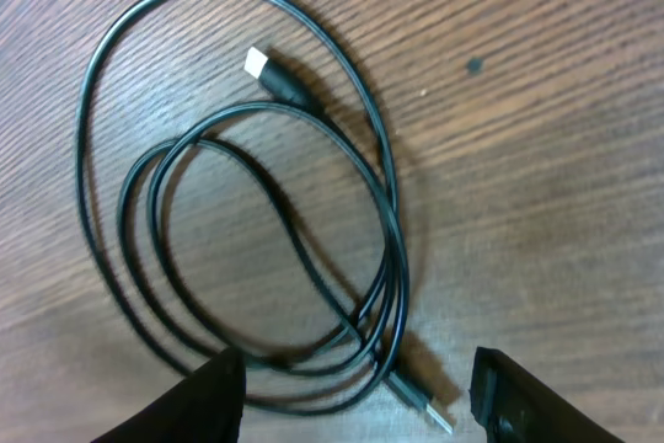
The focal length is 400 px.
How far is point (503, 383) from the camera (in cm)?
7.8
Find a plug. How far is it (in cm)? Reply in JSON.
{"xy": [284, 85], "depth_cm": 12.2}
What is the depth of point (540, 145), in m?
0.108
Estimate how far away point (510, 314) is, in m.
0.124
